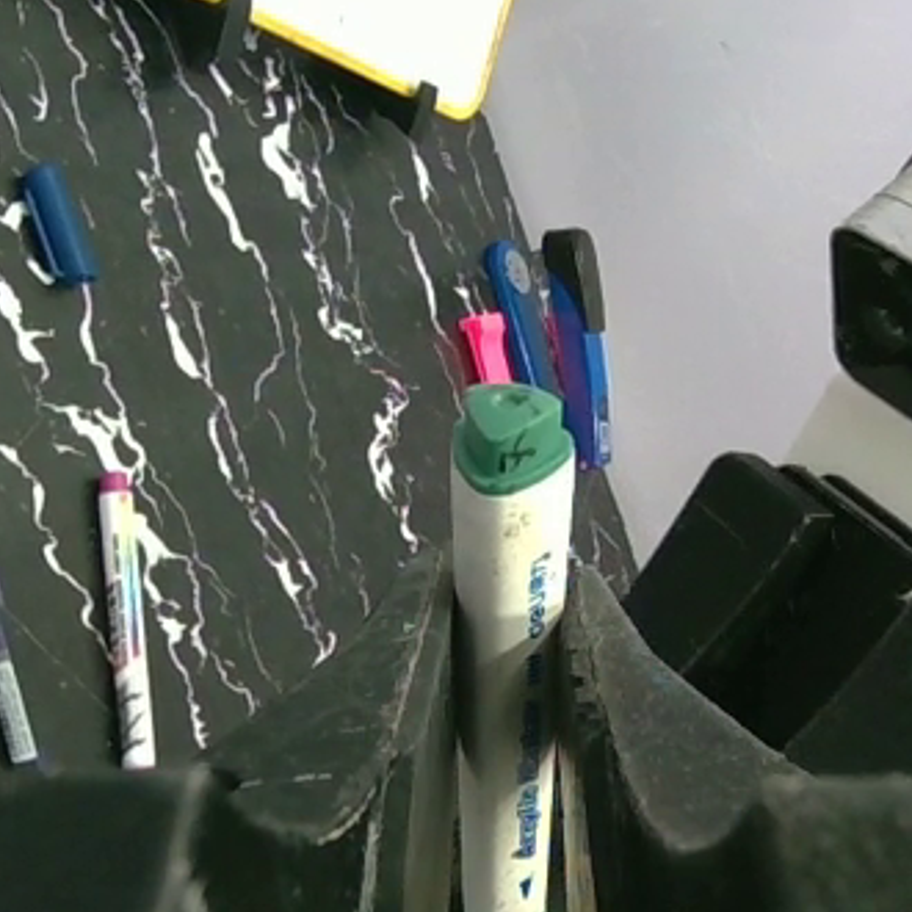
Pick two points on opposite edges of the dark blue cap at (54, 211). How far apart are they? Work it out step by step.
Physical span ≈ 4.3 cm
Edge pixels: (38, 164), (78, 282)
Apparent span = √((78 - 38)² + (282 - 164)²) = 125 px
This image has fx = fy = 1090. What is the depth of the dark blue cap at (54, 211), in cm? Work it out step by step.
Distance from the camera = focal length × physical span / apparent span = 1090 × 4.3 / 125 = 37.5 cm
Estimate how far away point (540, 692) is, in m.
0.132
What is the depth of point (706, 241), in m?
0.719
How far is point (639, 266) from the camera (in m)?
0.741
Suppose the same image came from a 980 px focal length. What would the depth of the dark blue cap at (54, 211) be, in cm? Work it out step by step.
Distance from the camera = focal length × physical span / apparent span = 980 × 4.3 / 125 = 33.7 cm
